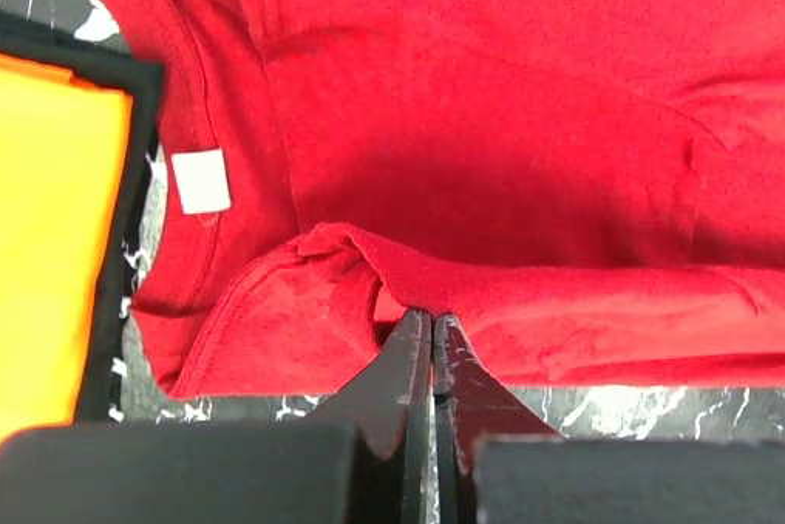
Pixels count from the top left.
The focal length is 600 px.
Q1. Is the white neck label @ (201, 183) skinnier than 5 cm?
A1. yes

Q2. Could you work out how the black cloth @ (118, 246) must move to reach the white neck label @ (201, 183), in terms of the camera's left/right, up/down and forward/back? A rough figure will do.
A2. 4 cm right; 3 cm up; 0 cm forward

